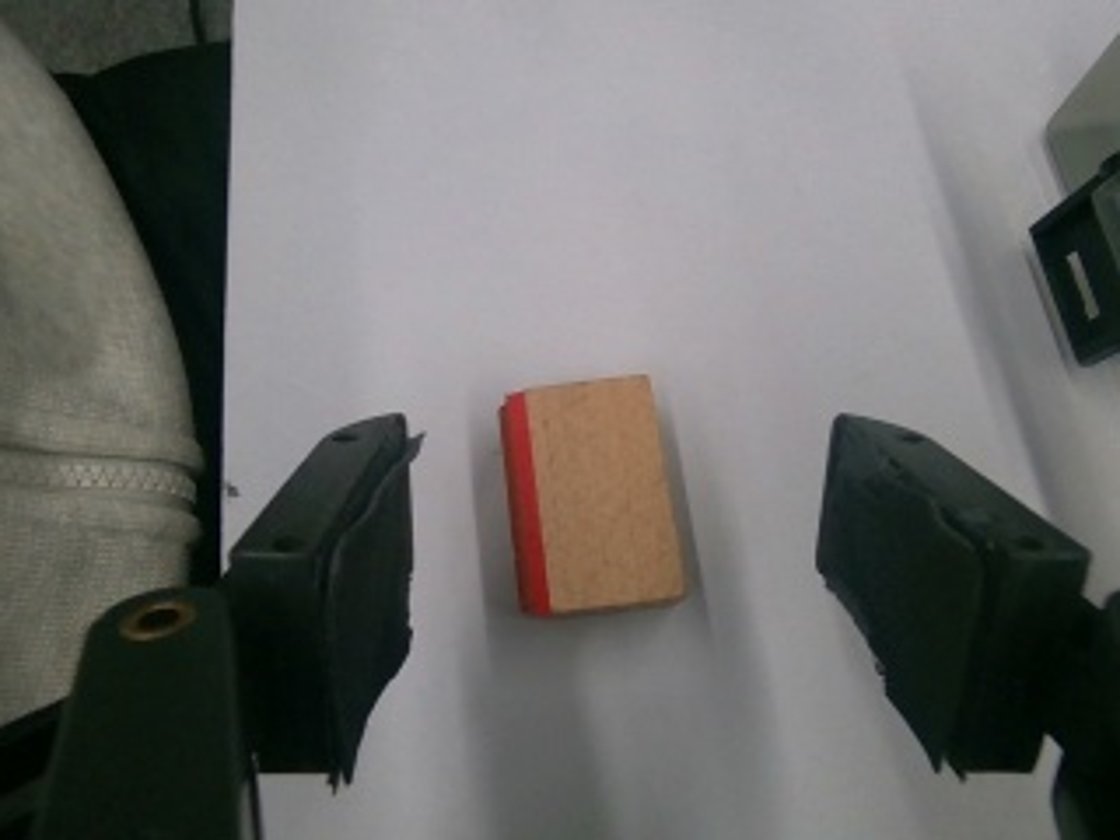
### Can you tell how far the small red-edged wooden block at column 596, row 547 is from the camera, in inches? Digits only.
4.4

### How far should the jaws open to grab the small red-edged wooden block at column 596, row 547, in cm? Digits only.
2.4

